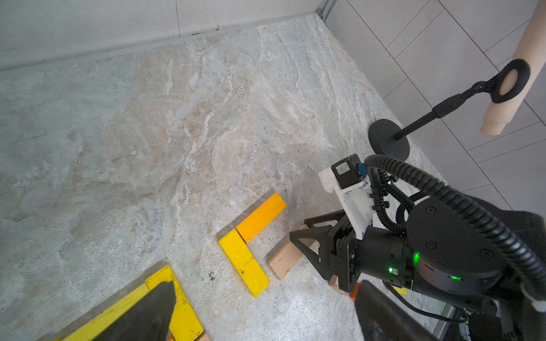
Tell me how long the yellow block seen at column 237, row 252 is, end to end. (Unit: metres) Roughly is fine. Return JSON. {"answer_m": 0.09}
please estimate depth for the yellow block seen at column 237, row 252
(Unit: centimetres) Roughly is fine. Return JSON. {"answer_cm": 27}
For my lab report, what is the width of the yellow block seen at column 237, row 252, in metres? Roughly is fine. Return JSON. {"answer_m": 0.03}
